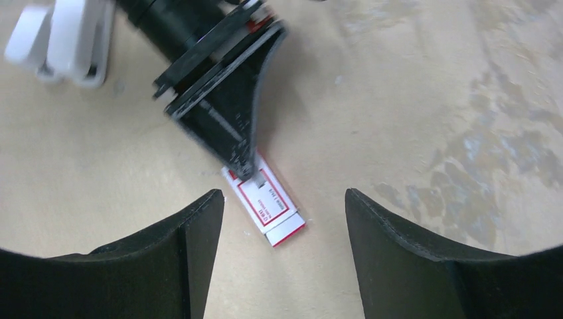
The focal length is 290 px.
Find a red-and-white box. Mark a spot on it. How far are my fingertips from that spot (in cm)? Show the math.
Where the fingertips would meet: pixel (283, 193), depth ≈ 15.0 cm
Red-and-white box: pixel (268, 204), depth ≈ 25.3 cm
Ahead = object depth − fingertip depth = 25.3 − 15.0 = 10.3 cm
Right of the fingertips ≈ -1.4 cm
Down from the fingertips ≈ 2.0 cm
Total distance = √(ahead² + right² + down²) = √(10.3² + (-1.4)² + 2.0²) = 10.6 cm
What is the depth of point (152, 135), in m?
0.276
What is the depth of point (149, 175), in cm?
27.2
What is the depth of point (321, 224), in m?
0.262
